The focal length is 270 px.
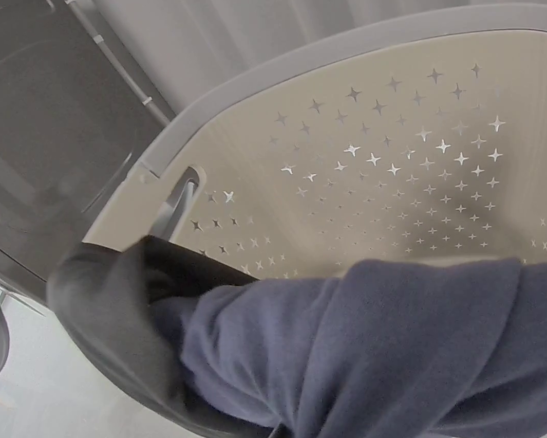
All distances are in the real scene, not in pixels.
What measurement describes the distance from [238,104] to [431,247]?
0.319 metres

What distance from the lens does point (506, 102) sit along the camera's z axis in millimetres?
188

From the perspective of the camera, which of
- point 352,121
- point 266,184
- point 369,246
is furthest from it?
point 369,246

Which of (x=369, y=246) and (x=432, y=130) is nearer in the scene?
(x=432, y=130)

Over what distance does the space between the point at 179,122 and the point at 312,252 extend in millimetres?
257

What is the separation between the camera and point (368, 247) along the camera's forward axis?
1.270 feet

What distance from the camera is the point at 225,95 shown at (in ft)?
0.886

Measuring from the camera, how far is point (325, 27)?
19.51 inches

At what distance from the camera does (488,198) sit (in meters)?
0.261

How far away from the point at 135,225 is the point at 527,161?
0.376 metres

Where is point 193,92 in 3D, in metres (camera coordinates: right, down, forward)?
(-0.195, -0.310, 0.631)

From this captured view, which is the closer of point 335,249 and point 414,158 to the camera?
point 414,158

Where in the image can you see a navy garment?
(430,343)

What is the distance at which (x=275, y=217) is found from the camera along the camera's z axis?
1.154 ft

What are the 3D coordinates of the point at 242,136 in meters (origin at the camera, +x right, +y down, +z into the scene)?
(-0.034, -0.089, 0.289)

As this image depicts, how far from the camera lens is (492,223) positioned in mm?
279

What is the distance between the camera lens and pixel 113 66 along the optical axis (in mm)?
433

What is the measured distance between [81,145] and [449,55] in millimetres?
482
